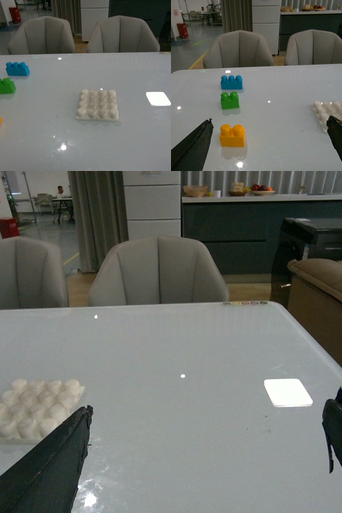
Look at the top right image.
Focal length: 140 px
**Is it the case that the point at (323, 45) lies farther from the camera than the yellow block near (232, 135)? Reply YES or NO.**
YES

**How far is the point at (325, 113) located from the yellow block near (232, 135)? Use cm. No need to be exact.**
30

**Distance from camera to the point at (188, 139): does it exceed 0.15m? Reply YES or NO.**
NO

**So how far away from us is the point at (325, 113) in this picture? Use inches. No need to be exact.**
18

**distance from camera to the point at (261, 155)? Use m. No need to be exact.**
0.36

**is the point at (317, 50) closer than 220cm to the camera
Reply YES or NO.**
YES

